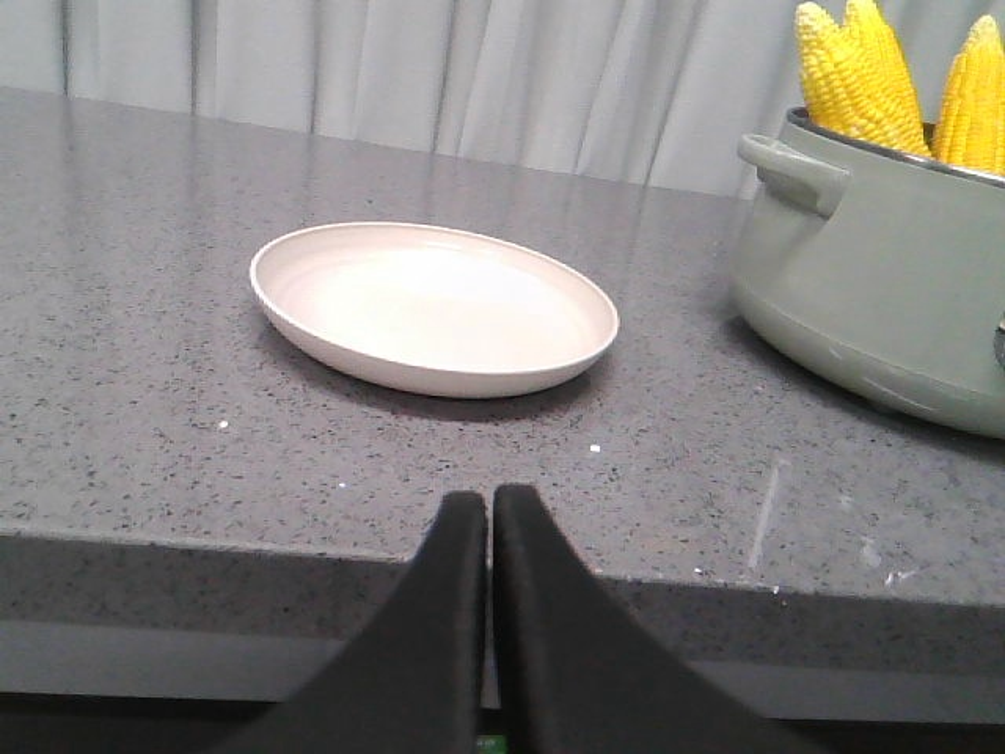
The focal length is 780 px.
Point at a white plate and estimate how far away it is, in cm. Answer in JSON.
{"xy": [437, 303], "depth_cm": 44.7}
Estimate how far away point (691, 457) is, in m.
0.357
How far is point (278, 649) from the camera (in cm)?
28.7
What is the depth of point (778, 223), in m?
0.443
